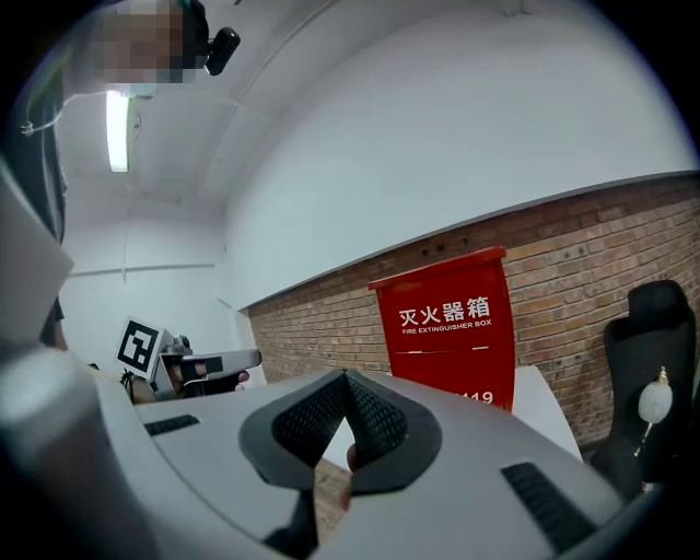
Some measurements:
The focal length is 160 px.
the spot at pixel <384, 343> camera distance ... 37 inches.
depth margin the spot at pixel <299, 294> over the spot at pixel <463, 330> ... 41 inches.
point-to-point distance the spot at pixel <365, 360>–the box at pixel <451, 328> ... 30 inches.
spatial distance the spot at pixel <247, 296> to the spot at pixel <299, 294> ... 33 inches.
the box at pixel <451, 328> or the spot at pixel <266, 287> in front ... The box at pixel <451, 328>.
